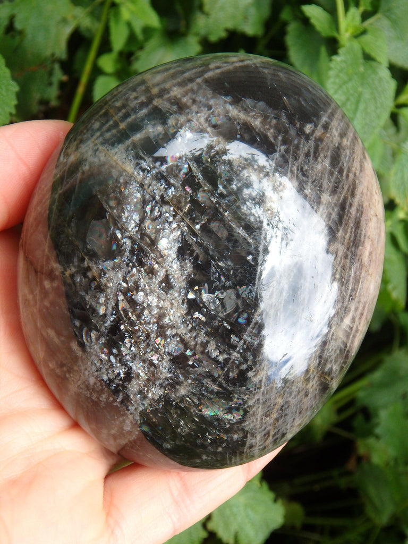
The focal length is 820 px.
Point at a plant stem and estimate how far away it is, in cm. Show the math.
Position in the image: (347, 392)
Edge pixels: (327, 403), (367, 377)
Span in the image = √((367 − 327)² + (403 − 377)²) = 48 px
True span ≈ 2.0 cm
Depth = focal length × true span ÷ span in the image = 820 × 2.0 ÷ 48 = 34.2 cm
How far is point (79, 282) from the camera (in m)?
0.221
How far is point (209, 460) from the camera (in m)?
0.232
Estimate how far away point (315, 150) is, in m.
0.223
